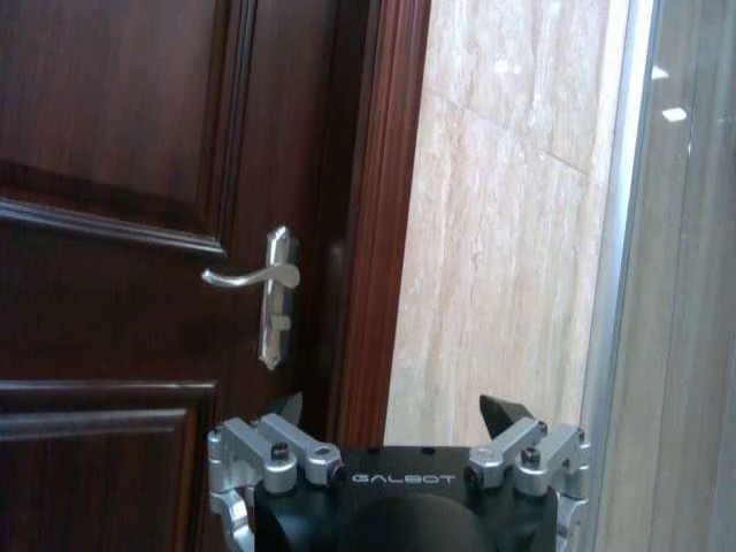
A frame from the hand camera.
Q1. What's the range from the camera to the spot at pixel (674, 526)?
A1. 626 millimeters.

Q2. Please tell me whether the spot at pixel (360, 495) or the spot at pixel (196, 386) is farther from the camera.
A2. The spot at pixel (196, 386).

Q3. please estimate depth for the spot at pixel (93, 155)
A3. 402 millimeters.

